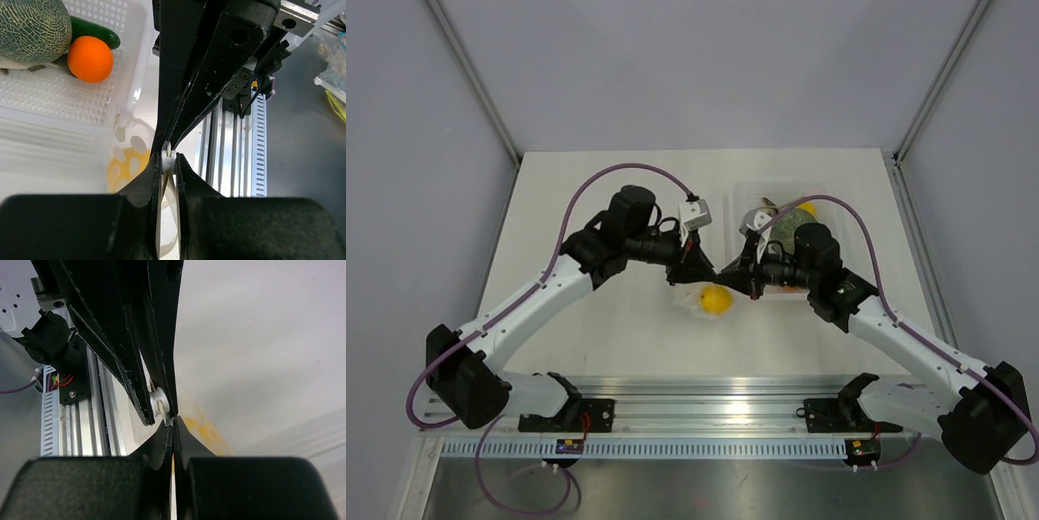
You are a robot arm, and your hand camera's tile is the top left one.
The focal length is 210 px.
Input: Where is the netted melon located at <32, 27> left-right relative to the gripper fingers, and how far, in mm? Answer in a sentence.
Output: Relative to the jaws, the side-to-side position of the netted melon located at <32, 27> is 186 mm left.
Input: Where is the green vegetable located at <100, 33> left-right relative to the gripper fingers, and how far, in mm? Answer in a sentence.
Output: Relative to the jaws, the side-to-side position of the green vegetable located at <100, 33> is 132 mm left.
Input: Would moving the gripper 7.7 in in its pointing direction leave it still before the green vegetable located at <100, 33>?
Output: Yes.
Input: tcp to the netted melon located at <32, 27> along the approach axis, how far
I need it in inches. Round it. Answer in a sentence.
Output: Looking down the gripper's axis, the fingertips are behind the netted melon located at <32, 27> by 8 in.
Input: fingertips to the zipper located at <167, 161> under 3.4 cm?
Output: Yes.
